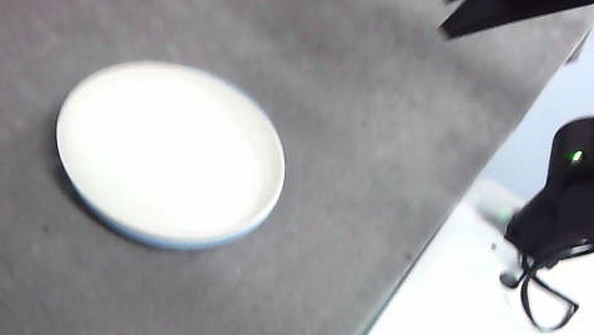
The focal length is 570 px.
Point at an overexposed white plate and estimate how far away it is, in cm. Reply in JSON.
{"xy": [169, 154], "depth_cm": 52.7}
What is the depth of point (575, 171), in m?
0.470
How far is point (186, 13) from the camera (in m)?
0.636
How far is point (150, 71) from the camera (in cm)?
55.1
